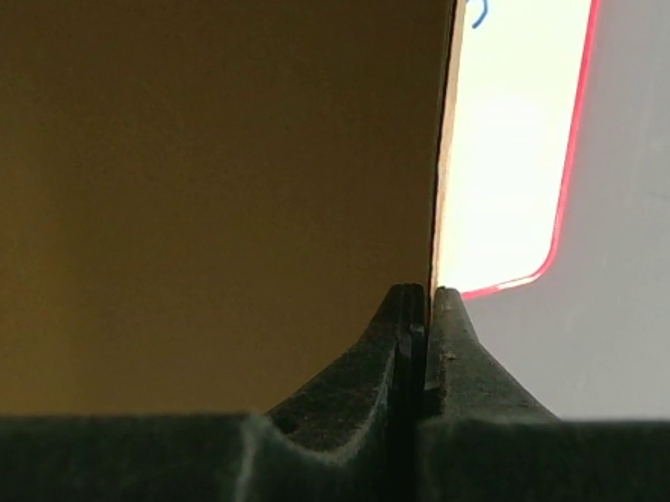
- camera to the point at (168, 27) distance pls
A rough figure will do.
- 0.17m.
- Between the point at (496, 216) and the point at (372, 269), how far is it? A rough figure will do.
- 0.26m.
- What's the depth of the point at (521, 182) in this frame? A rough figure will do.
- 0.42m.
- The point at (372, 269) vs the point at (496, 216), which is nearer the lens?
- The point at (372, 269).
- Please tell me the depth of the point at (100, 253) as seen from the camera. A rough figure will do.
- 0.20m.
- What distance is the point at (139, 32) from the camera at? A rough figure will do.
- 0.17m.
